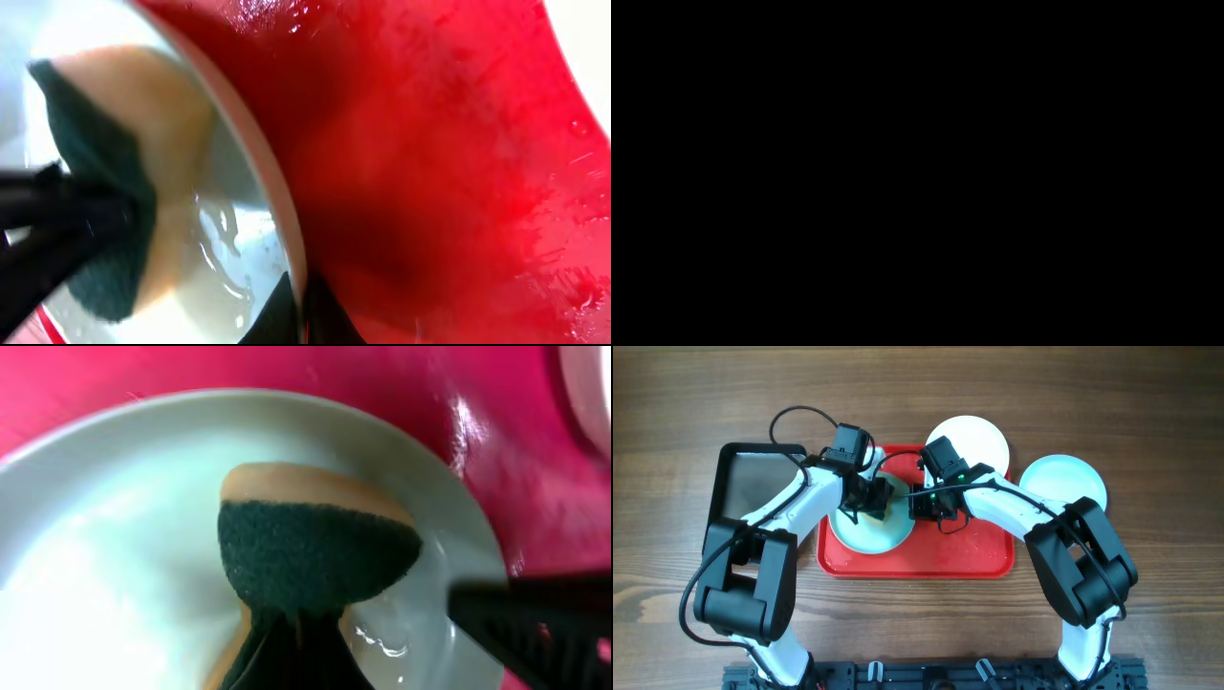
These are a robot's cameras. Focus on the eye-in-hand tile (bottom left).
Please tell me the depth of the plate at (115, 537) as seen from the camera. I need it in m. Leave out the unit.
0.091
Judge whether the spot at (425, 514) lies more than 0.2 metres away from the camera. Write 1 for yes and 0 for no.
0
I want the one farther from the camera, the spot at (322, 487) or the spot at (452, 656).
spot at (452, 656)
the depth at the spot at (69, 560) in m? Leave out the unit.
0.088
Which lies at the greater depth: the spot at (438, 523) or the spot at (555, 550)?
spot at (555, 550)
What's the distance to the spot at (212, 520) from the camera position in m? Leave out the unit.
0.095
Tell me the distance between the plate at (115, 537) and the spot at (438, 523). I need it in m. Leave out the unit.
0.111
